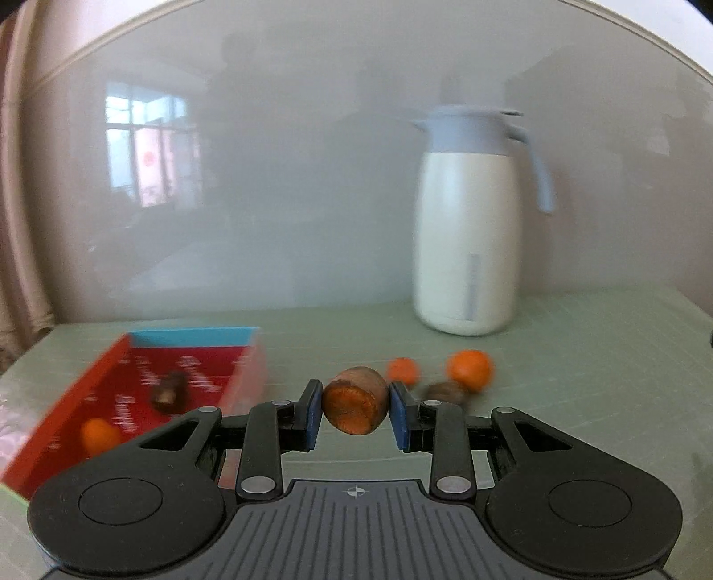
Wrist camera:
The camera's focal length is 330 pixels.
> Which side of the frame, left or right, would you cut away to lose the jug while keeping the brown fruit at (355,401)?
right
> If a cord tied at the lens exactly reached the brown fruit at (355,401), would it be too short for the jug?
yes
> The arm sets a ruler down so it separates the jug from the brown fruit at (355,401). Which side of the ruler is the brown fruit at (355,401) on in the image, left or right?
left
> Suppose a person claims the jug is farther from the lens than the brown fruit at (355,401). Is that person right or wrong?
right
